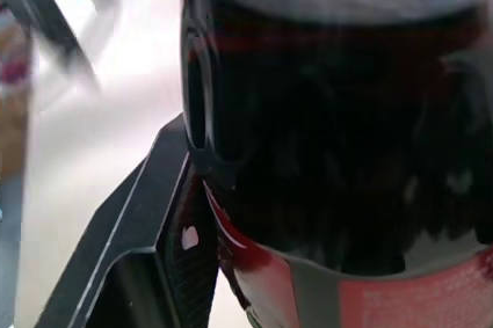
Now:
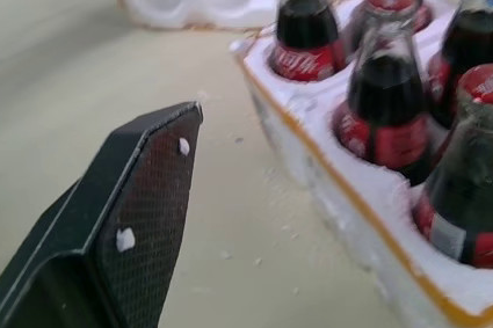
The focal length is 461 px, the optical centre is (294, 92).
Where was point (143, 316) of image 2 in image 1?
on the gripper
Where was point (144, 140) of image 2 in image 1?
on the gripper
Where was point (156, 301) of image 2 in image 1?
on the gripper
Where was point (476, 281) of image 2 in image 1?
out of view
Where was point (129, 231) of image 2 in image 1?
on the gripper
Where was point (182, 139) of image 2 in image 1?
on the gripper
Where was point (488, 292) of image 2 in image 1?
out of view
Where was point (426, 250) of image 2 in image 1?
out of view
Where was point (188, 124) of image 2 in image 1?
on the gripper
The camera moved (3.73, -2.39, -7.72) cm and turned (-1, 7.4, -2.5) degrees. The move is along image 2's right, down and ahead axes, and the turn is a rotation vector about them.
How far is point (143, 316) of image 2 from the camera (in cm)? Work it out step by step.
In image 1: it moves with the camera, so can't triangulate
Depth by eye ≈ 6.8 cm
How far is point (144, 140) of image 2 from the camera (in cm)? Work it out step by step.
In image 1: it moves with the camera, so can't triangulate
Depth by eye ≈ 7.5 cm
